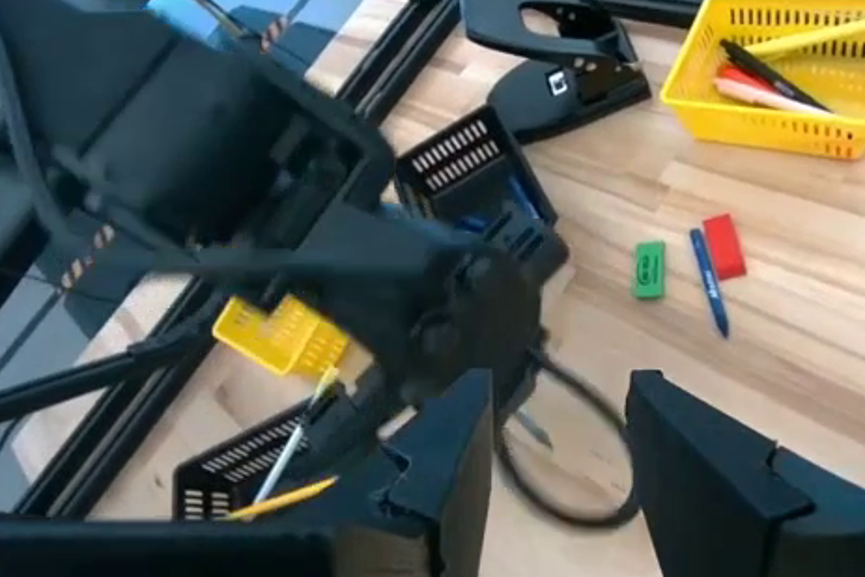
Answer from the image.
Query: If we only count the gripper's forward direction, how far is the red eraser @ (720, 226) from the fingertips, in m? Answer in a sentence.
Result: It's 0.341 meters.
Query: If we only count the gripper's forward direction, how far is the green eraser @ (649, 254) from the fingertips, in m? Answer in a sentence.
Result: It's 0.347 meters.
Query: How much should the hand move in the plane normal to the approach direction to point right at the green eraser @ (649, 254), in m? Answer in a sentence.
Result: You'd move 0.096 meters to the right and 0.082 meters down.
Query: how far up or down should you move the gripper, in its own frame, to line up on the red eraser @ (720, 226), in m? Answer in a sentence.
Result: The up/down offset of the red eraser @ (720, 226) from the tool axis, in the end effector's frame, is 0.058 meters down.
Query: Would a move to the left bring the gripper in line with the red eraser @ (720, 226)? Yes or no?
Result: No.
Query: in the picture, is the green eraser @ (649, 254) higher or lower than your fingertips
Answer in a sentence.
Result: The green eraser @ (649, 254) is higher in the picture.
